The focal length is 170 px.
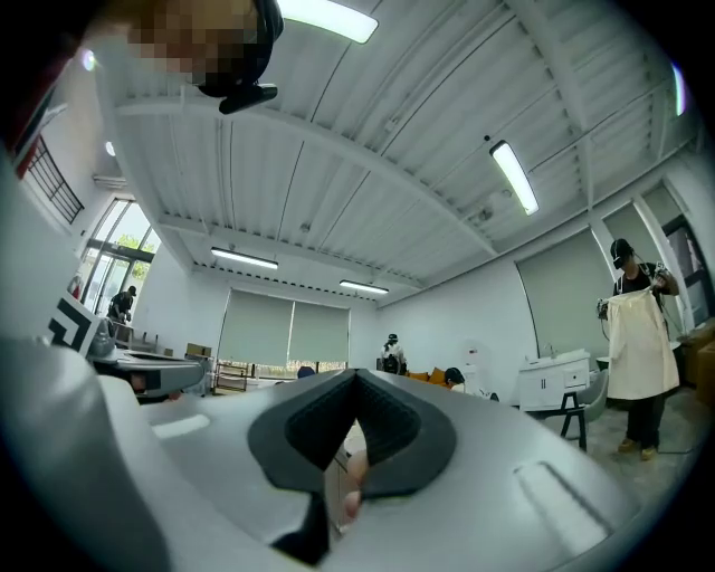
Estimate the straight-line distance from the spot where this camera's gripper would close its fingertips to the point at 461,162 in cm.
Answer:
216.2

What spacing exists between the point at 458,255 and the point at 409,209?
1671 mm

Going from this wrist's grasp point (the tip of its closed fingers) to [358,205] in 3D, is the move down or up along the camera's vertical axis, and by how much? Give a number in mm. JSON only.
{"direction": "up", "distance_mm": 1083}

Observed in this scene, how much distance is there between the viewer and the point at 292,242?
2737mm

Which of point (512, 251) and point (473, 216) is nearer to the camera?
point (473, 216)

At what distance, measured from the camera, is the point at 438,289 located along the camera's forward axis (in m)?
3.831

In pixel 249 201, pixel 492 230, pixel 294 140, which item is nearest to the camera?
pixel 294 140

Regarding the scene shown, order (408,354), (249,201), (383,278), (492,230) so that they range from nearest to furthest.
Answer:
(249,201) → (492,230) → (383,278) → (408,354)

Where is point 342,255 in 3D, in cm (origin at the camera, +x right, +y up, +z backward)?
(-26.0, 57.5, -310.9)

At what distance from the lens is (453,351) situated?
3160 millimetres

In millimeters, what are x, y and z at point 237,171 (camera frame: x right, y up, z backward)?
(-1325, 1279, -1436)

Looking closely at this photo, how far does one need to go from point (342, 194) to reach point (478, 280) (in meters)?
3.058

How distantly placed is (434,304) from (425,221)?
2.285 m

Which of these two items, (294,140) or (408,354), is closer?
(294,140)

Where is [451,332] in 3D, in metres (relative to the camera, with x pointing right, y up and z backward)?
(2.061, -1.001, -3.296)

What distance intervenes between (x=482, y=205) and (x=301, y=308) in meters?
4.637

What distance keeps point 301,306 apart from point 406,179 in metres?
4.151

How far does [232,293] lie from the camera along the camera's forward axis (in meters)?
3.866

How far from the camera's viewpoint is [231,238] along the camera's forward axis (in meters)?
2.299

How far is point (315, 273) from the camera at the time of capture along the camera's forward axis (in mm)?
3829

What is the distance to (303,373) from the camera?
367.3cm

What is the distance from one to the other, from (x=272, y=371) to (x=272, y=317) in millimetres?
1400

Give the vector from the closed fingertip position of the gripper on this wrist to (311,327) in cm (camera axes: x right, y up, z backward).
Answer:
(-127.5, -113.6, -452.0)

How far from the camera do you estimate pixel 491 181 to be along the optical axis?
4.934ft

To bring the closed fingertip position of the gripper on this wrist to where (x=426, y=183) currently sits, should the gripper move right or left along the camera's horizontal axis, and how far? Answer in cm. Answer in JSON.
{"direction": "right", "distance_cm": 80.8}

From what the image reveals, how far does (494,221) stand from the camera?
2.103 m

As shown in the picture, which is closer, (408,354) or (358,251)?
(358,251)
